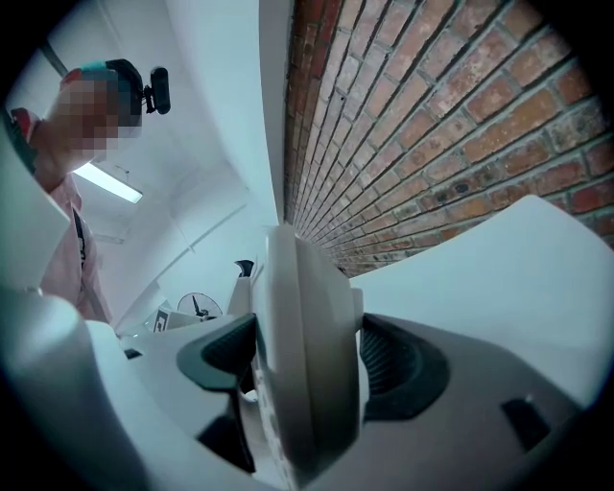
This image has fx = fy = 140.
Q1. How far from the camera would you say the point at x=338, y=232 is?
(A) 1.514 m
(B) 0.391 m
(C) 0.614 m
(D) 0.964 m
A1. D

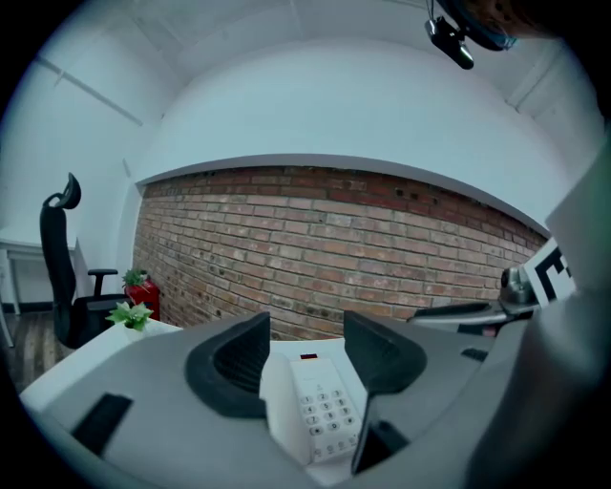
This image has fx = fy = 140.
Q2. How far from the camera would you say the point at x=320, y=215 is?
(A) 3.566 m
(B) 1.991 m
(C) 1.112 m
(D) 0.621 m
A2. D

